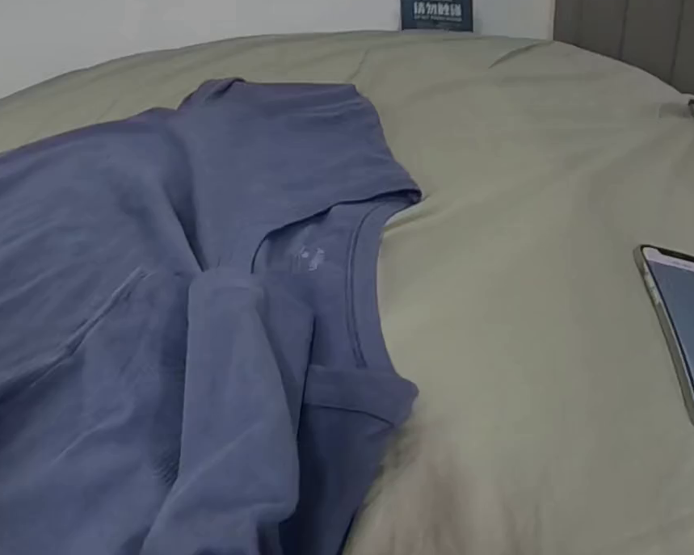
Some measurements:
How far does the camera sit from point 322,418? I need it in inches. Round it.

8 in

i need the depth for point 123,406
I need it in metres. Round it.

0.21 m

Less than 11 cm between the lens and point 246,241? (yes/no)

No

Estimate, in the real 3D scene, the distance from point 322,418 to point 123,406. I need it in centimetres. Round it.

10 cm

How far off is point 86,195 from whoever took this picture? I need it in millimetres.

334 mm

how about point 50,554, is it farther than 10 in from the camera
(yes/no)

No

